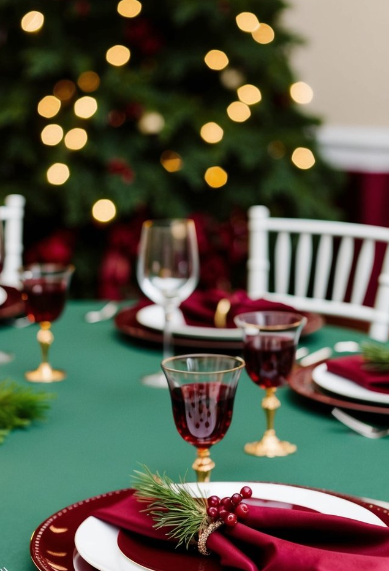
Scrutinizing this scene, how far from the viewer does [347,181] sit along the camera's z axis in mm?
3757

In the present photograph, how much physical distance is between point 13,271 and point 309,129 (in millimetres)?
1815

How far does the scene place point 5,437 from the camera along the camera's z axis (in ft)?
3.28

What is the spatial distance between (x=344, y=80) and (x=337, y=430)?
3.80m

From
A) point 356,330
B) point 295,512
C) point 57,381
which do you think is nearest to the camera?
point 295,512

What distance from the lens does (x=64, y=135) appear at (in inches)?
119

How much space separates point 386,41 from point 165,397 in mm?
3658

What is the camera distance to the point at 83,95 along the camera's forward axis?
309cm

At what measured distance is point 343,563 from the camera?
60 centimetres

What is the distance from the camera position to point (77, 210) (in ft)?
9.75

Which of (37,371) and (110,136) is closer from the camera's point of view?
(37,371)

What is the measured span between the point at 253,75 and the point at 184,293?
215 cm

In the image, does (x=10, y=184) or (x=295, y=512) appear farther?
(x=10, y=184)

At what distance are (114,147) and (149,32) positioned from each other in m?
0.43

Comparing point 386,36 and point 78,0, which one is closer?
point 78,0

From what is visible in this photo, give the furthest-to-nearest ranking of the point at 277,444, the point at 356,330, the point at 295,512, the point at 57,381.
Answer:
the point at 356,330 > the point at 57,381 > the point at 277,444 > the point at 295,512

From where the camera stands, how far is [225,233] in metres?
3.16

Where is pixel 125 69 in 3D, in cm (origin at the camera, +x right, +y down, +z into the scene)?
(-25, -78, 310)

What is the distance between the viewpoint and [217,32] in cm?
310

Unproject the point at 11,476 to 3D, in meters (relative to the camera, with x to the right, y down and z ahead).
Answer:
(-0.19, 0.20, 0.88)

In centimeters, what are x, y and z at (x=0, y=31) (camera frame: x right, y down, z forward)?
(-71, -93, 314)

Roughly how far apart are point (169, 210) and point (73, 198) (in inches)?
13.7

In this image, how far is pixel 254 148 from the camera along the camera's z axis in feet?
10.1
